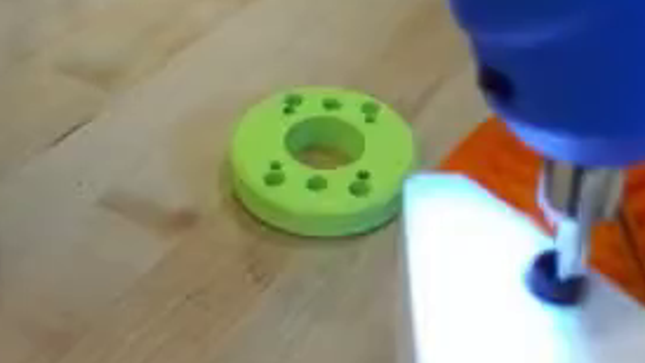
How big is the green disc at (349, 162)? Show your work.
True size ≈ 8.4 cm
Opposite edges: (231, 162), (415, 162)
Apparent size = 415 − 231 = 184 px
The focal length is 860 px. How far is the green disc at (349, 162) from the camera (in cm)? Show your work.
Distance from the camera = focal length × true size ÷ apparent size = 860 × 8.4 ÷ 184 = 39.3 cm
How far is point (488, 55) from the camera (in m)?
0.10
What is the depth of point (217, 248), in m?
0.37
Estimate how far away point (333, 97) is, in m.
0.43
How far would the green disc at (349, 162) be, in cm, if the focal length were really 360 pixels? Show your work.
Distance from the camera = focal length × true size ÷ apparent size = 360 × 8.4 ÷ 184 = 16.4 cm
